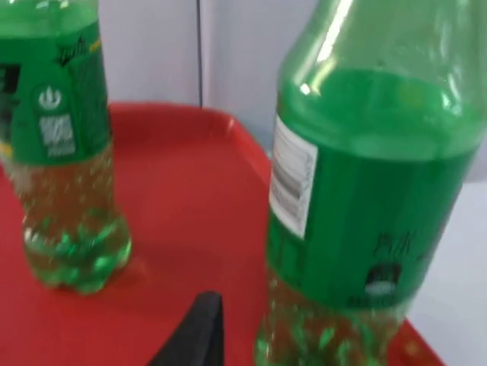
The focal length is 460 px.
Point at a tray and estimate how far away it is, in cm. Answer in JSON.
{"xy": [191, 191], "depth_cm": 36.7}
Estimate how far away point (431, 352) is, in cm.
23.9
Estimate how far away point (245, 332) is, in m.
0.26
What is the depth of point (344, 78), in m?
0.13
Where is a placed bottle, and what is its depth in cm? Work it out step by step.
Pixel: (365, 198)
Edges: (271, 174), (460, 190)
Size in the image = sqrt((460 - 271)**2 + (190 - 174)**2) = 190 px
Actual size ~ 5.8 cm
Distance from the camera = focal length * actual size / size in the image = 460 * 5.8 / 190 = 14.0 cm
